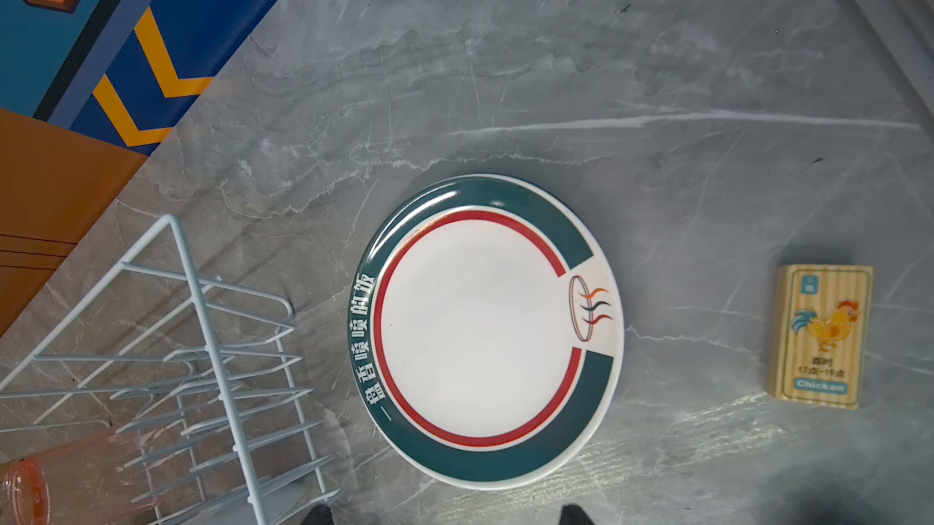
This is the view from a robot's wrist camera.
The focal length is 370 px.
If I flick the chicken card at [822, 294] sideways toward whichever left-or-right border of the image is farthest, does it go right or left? left
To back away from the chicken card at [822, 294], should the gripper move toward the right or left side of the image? left
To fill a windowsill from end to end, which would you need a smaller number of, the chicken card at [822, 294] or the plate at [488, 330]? the plate
